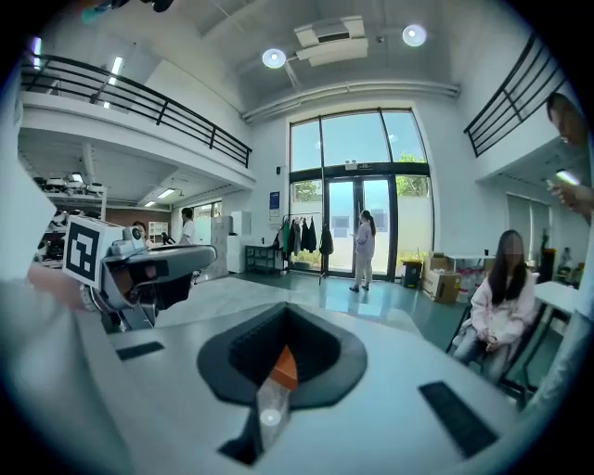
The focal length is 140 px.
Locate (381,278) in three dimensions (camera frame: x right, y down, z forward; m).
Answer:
(2.060, 0.948, 2.838)

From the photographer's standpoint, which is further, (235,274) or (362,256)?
(235,274)

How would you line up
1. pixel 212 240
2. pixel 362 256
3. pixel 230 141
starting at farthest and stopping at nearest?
pixel 212 240 > pixel 230 141 > pixel 362 256

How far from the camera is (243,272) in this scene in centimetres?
359.3

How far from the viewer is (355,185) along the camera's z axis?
9.825 feet

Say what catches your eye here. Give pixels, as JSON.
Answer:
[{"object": "box", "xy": [284, 366]}]

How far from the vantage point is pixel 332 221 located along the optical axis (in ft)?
10.702

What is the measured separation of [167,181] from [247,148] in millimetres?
2449

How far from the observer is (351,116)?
9.430 ft

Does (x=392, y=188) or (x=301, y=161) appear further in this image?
(x=301, y=161)

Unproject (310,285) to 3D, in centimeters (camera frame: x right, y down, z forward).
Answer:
(38.0, 99.5, 282.3)

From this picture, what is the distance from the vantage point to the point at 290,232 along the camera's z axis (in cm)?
315.5

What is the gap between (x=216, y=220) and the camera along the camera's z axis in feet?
12.674

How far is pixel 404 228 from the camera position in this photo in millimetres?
2618

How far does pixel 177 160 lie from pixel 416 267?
16.173ft

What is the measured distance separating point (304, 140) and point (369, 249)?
3227 millimetres

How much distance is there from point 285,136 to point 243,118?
1.570 meters

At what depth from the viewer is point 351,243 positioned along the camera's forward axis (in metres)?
3.114
